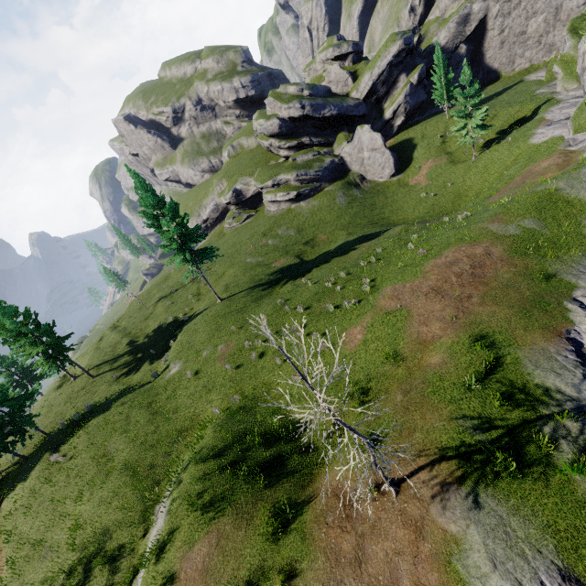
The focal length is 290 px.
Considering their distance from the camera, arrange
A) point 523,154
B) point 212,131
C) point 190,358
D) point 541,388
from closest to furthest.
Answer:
point 541,388 → point 190,358 → point 523,154 → point 212,131

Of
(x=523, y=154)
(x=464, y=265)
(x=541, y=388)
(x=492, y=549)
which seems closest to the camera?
(x=492, y=549)

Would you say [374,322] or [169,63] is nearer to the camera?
[374,322]

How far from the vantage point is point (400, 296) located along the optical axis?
18375mm

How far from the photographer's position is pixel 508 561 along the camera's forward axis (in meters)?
7.75

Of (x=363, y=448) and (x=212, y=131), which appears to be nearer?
(x=363, y=448)

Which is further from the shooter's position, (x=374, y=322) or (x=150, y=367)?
(x=150, y=367)

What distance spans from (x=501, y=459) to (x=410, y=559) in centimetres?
410

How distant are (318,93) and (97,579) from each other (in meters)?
58.8

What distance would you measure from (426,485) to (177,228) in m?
25.9

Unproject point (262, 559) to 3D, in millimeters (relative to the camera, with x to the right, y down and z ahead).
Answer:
(-1071, 9323, 10234)

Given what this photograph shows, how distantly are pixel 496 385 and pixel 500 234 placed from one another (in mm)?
11076

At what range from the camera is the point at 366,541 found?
9.38 metres

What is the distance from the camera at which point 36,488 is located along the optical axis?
20.7 meters

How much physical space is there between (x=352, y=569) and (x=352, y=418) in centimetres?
588

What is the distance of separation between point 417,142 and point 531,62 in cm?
2189

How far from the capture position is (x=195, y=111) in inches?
2645

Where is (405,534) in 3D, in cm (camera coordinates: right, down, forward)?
(348, 749, 910)

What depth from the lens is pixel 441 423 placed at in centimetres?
1123

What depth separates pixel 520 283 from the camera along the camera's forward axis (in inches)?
614

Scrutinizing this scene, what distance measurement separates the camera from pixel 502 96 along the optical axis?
44.4 m

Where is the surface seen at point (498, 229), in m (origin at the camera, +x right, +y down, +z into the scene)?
(13.18, -4.08, 18.78)

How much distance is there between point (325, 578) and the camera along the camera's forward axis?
913 cm
